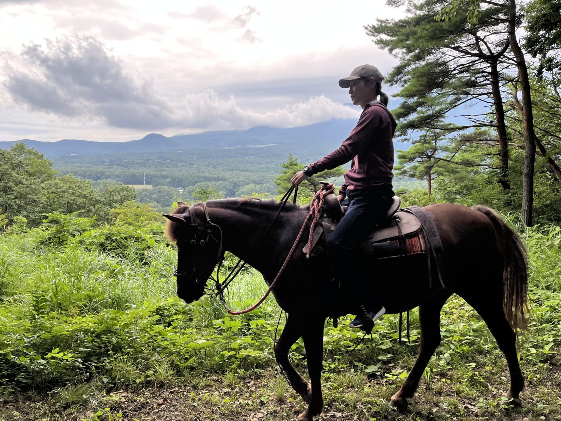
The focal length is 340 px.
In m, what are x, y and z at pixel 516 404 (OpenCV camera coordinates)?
(2.23, 1.83, 3.23)

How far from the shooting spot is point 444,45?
10.1 m

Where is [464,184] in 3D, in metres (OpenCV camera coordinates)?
(9.10, -1.28, 16.98)

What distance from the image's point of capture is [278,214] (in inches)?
118

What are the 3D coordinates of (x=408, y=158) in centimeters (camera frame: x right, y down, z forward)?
(737, -302, 1977)

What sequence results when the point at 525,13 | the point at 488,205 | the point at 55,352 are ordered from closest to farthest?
1. the point at 55,352
2. the point at 525,13
3. the point at 488,205

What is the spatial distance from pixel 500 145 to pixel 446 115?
3218mm

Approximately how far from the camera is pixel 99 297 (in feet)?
16.1

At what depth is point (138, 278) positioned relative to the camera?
590 cm

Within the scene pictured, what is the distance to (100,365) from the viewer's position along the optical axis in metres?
3.76

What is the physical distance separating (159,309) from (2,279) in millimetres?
2645

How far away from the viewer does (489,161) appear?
1953 cm

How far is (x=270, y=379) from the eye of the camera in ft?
12.3

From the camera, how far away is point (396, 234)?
9.77ft

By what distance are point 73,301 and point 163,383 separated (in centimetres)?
185

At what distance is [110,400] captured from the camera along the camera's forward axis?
11.0ft

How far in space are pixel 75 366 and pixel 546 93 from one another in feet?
47.9

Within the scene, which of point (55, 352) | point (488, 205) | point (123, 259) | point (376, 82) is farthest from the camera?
point (488, 205)

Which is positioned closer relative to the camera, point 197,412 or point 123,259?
point 197,412

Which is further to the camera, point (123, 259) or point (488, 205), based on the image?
point (488, 205)

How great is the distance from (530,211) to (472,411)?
6.76 meters

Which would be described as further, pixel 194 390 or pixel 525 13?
pixel 525 13

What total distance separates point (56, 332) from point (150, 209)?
128 ft
